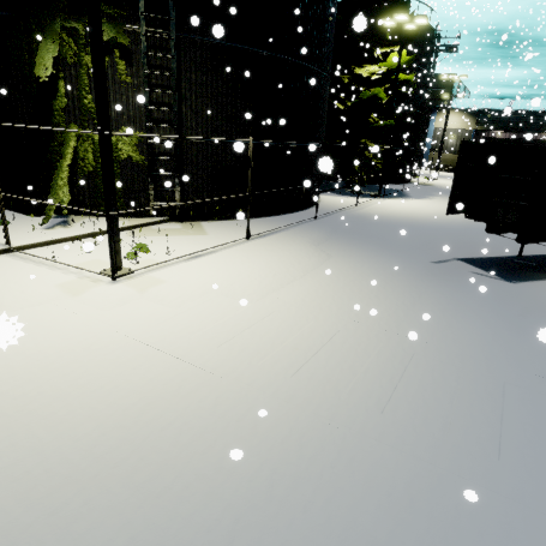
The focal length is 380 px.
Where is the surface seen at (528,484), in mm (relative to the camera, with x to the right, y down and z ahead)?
(2792, 2306, 4023)

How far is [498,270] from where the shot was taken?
11.4m

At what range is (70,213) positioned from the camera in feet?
44.9

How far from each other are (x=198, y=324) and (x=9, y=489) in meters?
3.73

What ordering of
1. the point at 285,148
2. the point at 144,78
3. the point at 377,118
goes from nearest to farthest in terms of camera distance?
the point at 144,78 < the point at 285,148 < the point at 377,118

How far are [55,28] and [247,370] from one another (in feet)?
38.8

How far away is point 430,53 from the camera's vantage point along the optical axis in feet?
103

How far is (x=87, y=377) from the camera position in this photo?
553cm

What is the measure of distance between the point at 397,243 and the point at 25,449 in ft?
40.7

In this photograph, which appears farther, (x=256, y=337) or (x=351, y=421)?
(x=256, y=337)

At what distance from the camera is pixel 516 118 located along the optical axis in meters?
49.8

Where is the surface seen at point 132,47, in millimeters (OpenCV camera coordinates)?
(-4325, -6991, 12233)

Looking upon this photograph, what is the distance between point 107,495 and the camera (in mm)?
3775

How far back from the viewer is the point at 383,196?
2438 centimetres

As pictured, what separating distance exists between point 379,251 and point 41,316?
9.63m

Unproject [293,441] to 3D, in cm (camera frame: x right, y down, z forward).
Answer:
(25, 199, 452)

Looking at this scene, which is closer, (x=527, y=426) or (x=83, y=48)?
(x=527, y=426)

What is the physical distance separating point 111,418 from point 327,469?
2660mm

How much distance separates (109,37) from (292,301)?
9.78 meters

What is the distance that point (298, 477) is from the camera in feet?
13.2

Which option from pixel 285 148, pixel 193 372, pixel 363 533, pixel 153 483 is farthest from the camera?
pixel 285 148

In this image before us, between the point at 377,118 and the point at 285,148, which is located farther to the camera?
the point at 377,118

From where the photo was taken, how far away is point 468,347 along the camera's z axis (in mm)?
6818
